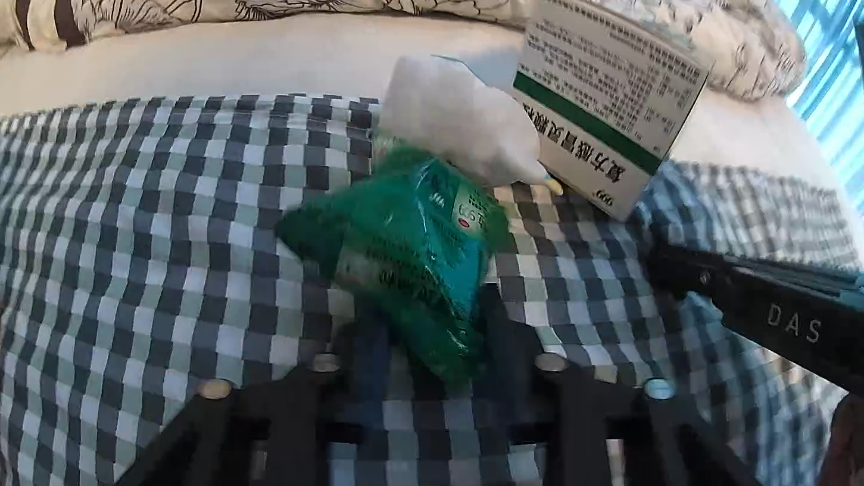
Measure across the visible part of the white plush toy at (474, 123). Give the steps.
Real size ≈ 6.2 cm
Endpoints: (390, 80), (538, 157)
Apparent size = √((538 - 390)² + (157 - 80)²) = 167 px
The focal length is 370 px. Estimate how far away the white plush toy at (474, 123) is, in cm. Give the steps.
Depth = focal length × real size / apparent size = 370 × 6.2 / 167 = 13.7 cm
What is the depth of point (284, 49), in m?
0.199
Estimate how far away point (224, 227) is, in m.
0.121
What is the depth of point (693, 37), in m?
0.250
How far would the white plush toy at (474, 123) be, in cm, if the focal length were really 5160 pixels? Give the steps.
Depth = focal length × real size / apparent size = 5160 × 6.2 / 167 = 191.6 cm
